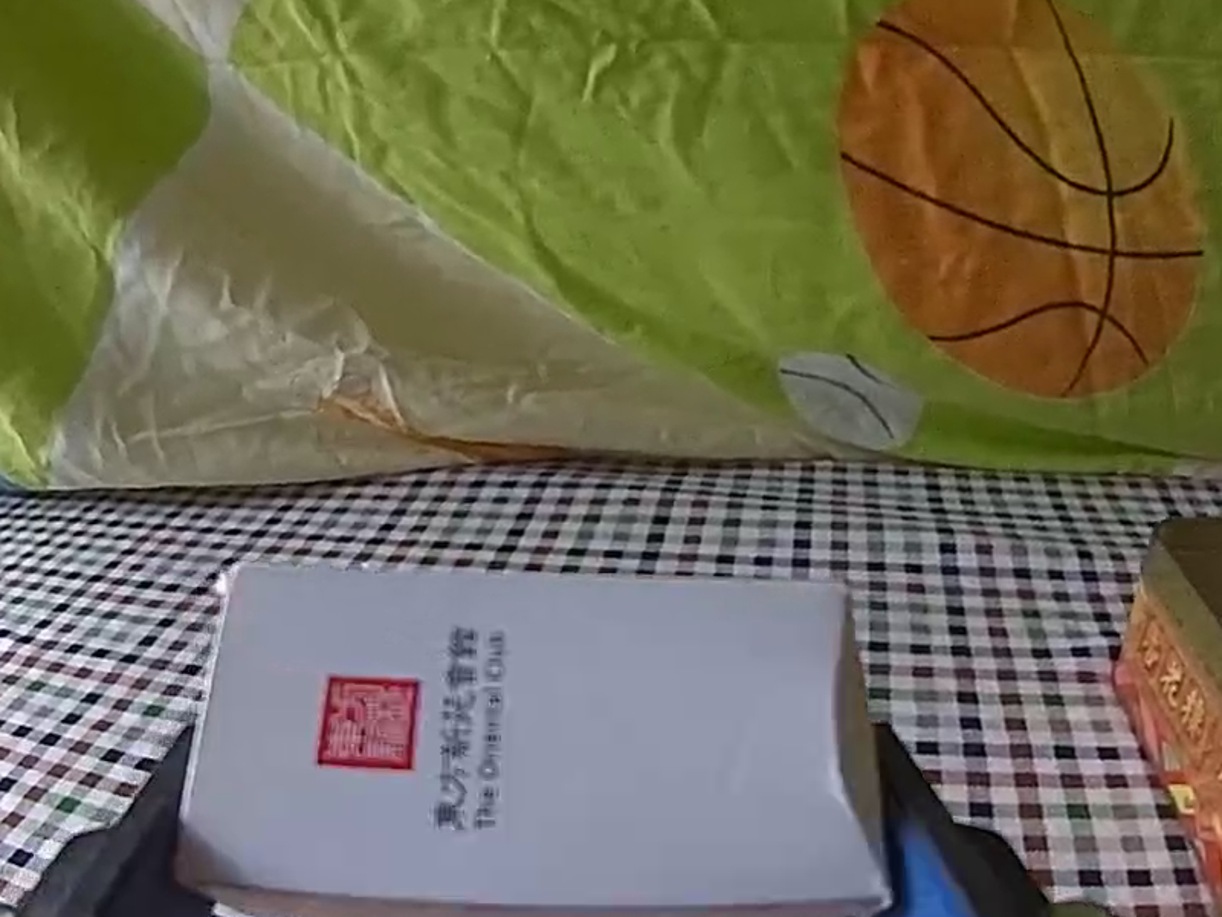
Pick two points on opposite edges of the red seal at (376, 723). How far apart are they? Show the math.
Actual span ≈ 1.1 cm
Opposite edges: (321, 718), (416, 727)
Span in the image = √((416 - 321)² + (727 - 718)²) = 95 px
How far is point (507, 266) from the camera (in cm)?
37.1
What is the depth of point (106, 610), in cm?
34.8
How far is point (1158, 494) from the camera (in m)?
0.353
